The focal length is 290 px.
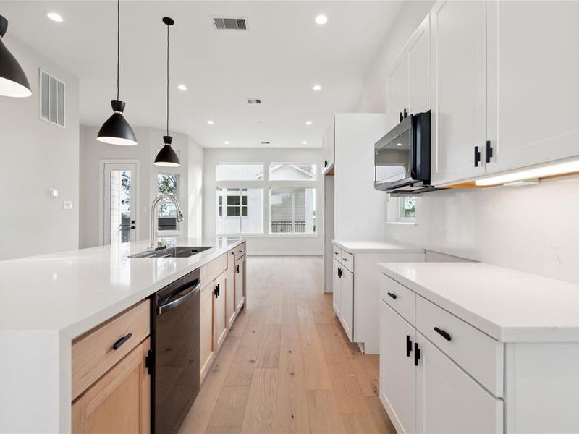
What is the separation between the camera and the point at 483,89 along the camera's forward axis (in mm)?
1183

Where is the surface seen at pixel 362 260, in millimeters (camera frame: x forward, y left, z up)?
(2411, -619, -369)

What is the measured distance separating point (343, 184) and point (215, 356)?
2031mm

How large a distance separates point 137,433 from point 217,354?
1291 millimetres

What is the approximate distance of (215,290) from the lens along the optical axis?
86.0 inches

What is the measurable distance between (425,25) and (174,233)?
701 centimetres

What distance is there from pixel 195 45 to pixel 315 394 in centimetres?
381

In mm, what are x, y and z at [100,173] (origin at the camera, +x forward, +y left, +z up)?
(6850, 4548, 1034)

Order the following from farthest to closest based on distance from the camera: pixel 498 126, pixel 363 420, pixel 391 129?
pixel 391 129 > pixel 363 420 > pixel 498 126

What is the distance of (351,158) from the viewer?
3.04m

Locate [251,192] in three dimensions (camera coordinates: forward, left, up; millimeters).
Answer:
(8597, 1144, 729)

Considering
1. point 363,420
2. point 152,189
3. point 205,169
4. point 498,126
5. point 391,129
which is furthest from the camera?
point 205,169

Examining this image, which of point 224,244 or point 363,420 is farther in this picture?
point 224,244

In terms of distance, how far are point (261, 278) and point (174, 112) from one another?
12.2ft

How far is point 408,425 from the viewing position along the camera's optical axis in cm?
127

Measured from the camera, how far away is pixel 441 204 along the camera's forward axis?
2.04 m

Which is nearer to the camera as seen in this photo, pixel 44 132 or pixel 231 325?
pixel 231 325

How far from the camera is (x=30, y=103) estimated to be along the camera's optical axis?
3.38 m

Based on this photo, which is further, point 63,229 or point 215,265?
point 63,229

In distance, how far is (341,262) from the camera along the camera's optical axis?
285 centimetres

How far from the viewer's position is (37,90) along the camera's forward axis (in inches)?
138

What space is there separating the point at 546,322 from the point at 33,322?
4.30 ft

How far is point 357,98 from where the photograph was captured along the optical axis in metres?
4.89
